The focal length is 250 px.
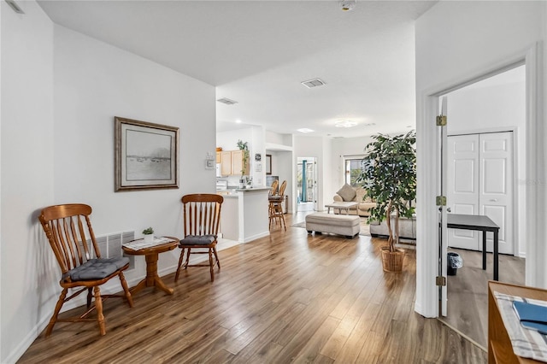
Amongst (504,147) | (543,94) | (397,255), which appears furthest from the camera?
(504,147)

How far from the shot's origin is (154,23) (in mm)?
2410

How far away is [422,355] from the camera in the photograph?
1.76m

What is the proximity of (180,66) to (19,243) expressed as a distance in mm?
2568

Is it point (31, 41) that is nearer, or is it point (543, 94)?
point (543, 94)

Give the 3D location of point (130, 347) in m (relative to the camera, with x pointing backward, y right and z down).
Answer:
(-1.89, -1.09, 1.26)

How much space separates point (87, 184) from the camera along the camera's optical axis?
103 inches

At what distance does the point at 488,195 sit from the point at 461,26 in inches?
132

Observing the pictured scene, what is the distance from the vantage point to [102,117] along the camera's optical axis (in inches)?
107

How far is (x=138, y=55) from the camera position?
3033 mm

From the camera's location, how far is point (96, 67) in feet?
8.75

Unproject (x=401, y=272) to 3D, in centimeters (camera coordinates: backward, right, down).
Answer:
(-339, 174, 123)

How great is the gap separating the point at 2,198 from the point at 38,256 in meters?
0.71

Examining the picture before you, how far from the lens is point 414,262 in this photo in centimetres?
379

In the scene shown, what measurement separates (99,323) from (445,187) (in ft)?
10.7

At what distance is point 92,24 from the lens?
2.40 metres

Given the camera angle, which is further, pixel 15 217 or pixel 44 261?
pixel 44 261

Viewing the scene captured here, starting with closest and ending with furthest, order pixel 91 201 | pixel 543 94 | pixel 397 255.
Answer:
pixel 543 94, pixel 91 201, pixel 397 255

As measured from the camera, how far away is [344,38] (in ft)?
8.75

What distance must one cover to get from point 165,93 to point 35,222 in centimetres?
206

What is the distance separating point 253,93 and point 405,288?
3.75m

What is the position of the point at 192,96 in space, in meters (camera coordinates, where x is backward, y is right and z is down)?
(-3.72, -1.21, -1.27)

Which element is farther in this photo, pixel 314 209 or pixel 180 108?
pixel 314 209
